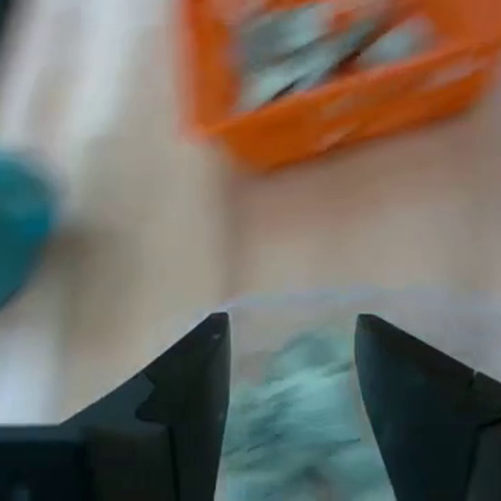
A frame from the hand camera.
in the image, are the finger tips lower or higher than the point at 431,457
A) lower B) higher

B)

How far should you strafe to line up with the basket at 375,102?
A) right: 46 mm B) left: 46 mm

A)

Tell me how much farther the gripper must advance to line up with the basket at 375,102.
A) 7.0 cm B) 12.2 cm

B)

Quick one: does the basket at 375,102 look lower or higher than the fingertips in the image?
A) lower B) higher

B)

